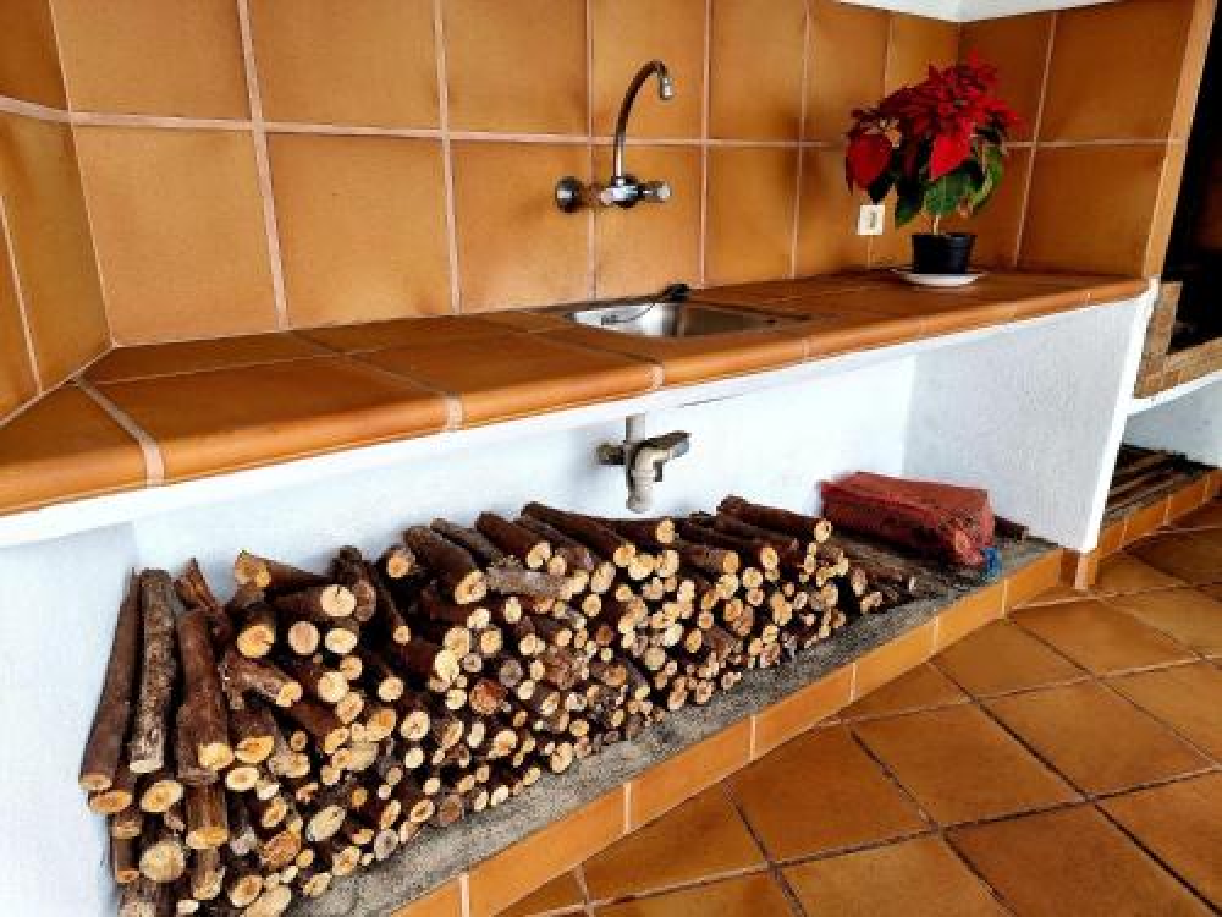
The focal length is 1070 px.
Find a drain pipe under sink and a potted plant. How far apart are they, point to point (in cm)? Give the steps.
Drain pipe under sink: at (643, 458), depth ≈ 194.1 cm
Potted plant: at (934, 157), depth ≈ 221.8 cm
Gap in the image plane ≈ 87.0 cm
Depth gap = 221.8 - 194.1 = 27.7 cm
Straight-line distance = sqrt(gap in the image plane^2 + depth gap^2) = sqrt(87.0^2 + 27.7^2) = 91.3 cm
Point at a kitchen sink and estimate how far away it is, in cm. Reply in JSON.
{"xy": [668, 319], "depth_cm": 221.3}
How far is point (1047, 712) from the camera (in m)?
2.236
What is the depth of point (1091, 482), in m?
2.629
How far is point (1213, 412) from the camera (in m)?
3.255
